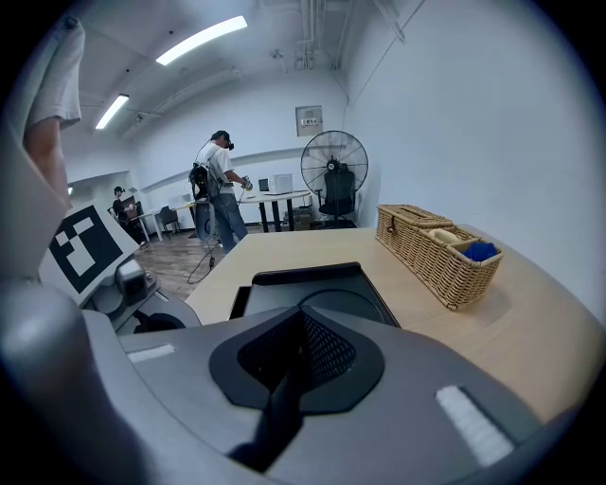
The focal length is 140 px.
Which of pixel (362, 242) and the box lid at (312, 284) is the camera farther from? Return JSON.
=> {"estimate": "pixel (362, 242)"}
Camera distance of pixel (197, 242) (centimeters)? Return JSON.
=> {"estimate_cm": 239.4}
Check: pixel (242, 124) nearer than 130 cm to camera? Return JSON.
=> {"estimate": false}
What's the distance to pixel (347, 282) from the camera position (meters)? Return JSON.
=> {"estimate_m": 0.149}
